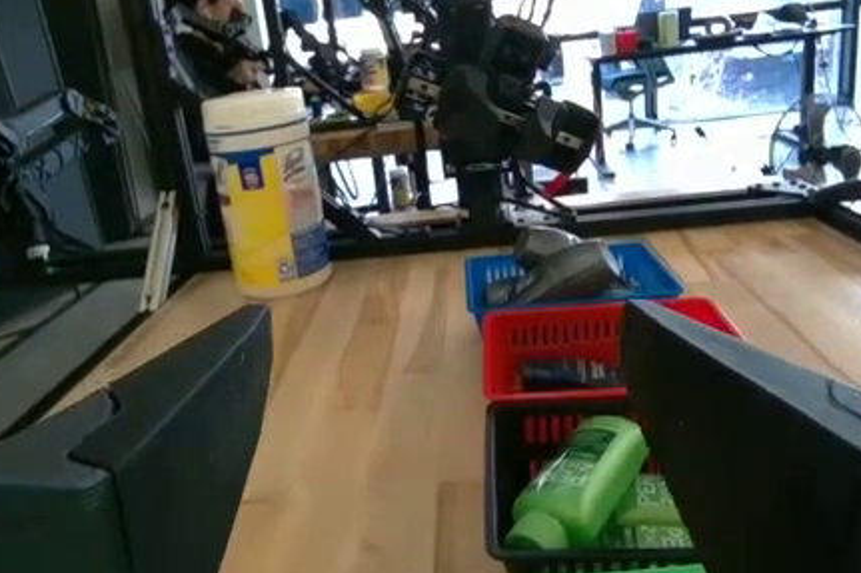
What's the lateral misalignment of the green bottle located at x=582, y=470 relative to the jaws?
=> 7.2 cm to the right
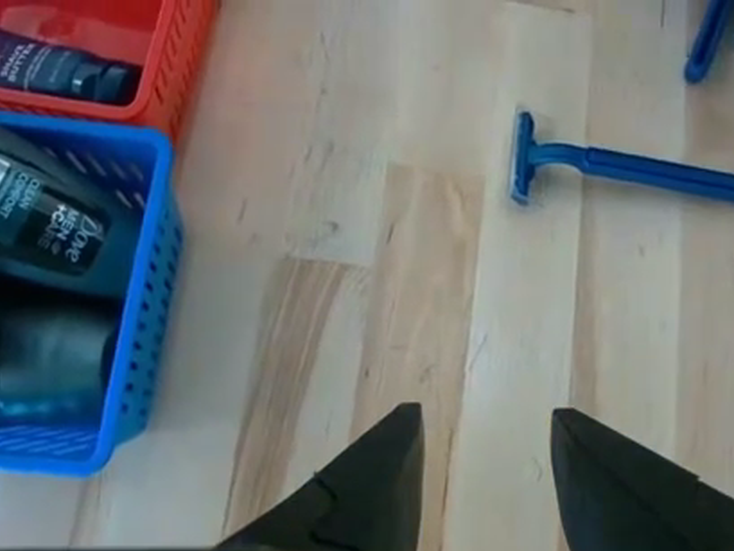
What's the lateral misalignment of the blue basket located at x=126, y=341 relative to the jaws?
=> 10.7 cm to the left
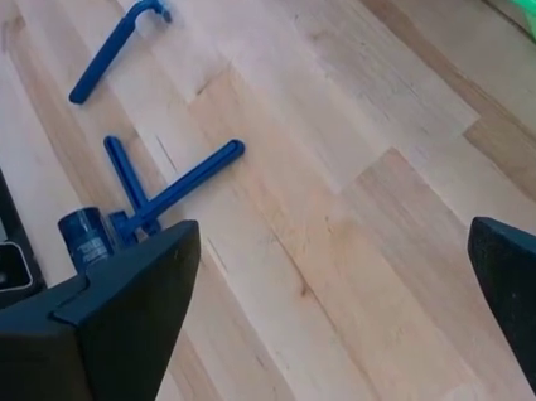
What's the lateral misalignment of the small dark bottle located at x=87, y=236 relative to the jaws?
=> 16.0 cm to the left
